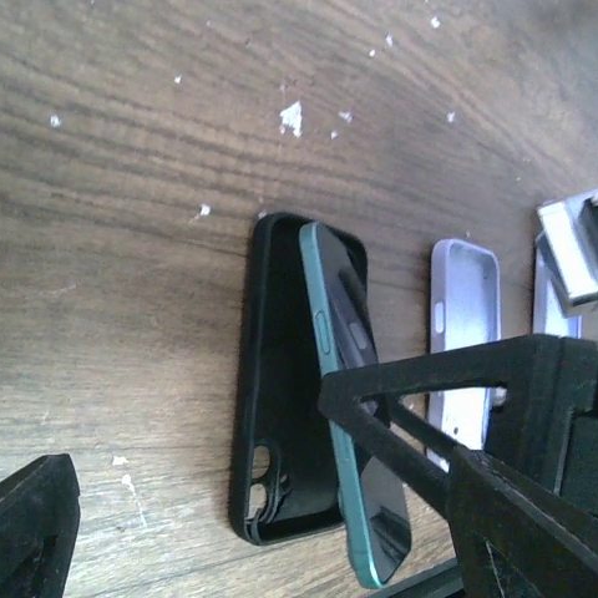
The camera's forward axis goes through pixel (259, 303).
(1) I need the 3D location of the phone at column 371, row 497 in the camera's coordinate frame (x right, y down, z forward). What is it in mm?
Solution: (43, 74, 184)
